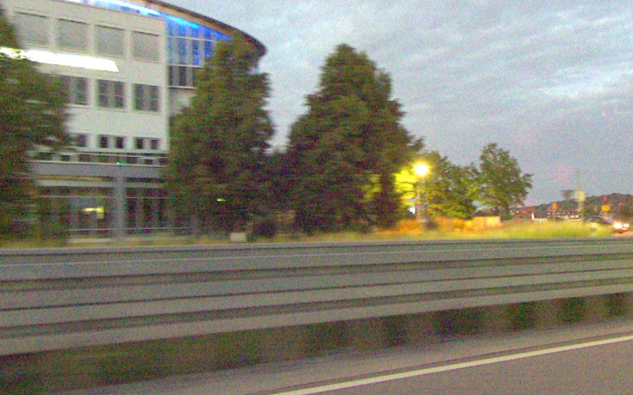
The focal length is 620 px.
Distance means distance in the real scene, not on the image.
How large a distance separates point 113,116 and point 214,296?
132ft

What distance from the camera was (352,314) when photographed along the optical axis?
19.9ft

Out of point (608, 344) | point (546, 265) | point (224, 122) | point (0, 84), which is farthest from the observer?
point (224, 122)

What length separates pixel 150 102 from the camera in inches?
1758

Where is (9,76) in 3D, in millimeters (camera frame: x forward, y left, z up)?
(24395, 12259, 4629)

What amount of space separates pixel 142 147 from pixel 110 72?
255 inches

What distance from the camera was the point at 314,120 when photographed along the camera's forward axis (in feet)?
120

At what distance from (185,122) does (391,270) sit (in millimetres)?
30882

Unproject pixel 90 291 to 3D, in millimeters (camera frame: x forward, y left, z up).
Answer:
(4681, 1736, -691)

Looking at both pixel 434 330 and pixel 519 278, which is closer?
pixel 519 278

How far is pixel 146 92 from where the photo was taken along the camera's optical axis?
4456 centimetres

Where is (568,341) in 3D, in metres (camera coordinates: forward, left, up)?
(7.45, -2.97, -1.63)

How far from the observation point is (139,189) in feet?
134

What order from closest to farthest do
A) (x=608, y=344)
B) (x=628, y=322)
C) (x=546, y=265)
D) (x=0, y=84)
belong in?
(x=608, y=344) → (x=546, y=265) → (x=628, y=322) → (x=0, y=84)

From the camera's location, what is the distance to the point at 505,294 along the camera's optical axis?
7.37 metres

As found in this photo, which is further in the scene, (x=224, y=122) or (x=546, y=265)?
(x=224, y=122)

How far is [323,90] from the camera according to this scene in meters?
37.5

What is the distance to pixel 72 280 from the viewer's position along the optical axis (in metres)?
4.65

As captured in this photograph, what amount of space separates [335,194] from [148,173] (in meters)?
12.4

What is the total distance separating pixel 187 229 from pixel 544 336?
3613 cm

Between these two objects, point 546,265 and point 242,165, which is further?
point 242,165

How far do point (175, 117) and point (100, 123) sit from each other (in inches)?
239

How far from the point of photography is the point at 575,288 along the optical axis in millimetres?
8085
